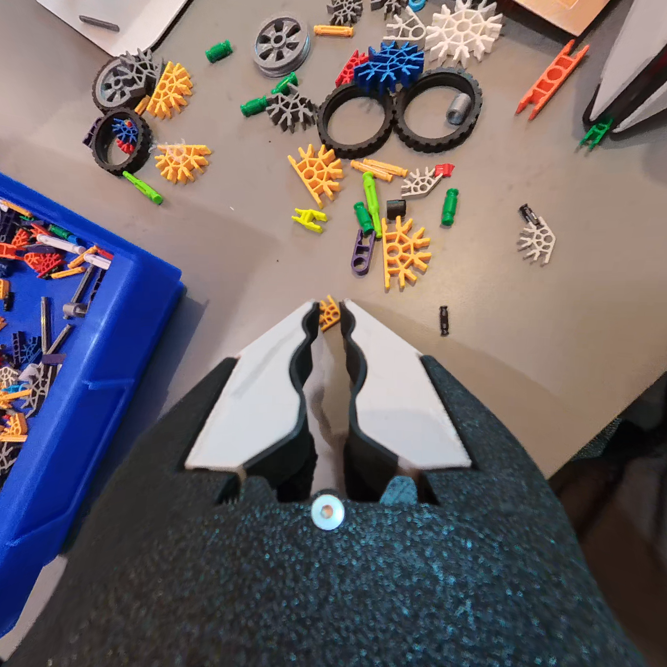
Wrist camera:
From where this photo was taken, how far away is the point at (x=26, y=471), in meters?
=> It's roughly 0.121 m from the lens.
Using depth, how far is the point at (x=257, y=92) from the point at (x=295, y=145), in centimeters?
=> Approximately 5.0 cm.
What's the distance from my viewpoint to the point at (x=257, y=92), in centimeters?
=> 18.1 cm.
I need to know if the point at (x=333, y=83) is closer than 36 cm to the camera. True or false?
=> true
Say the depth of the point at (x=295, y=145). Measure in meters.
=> The depth is 0.171 m.
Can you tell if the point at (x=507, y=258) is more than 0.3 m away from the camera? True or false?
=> false
